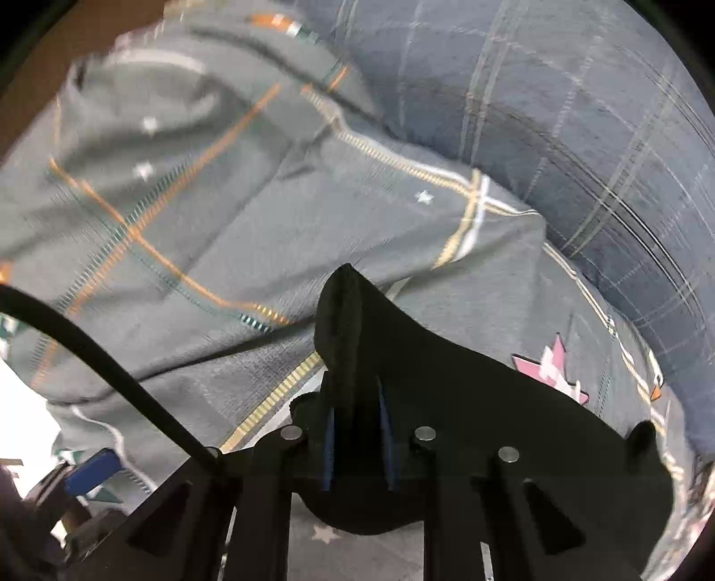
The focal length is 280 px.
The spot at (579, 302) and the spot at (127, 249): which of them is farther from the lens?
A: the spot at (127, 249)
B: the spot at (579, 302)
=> B
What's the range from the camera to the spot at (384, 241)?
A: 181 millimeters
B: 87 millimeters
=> A
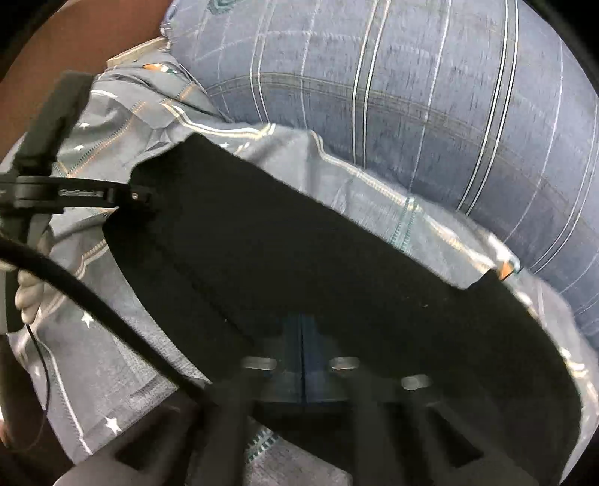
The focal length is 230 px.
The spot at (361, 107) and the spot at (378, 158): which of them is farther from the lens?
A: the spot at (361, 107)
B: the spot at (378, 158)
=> B
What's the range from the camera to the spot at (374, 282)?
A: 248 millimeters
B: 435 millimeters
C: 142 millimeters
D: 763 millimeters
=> C
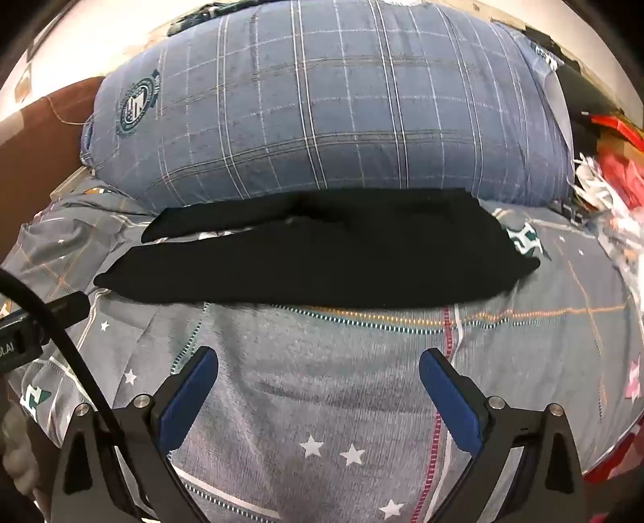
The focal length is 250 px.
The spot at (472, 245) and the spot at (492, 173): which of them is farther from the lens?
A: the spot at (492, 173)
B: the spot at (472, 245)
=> A
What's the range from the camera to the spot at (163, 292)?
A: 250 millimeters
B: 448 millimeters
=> A
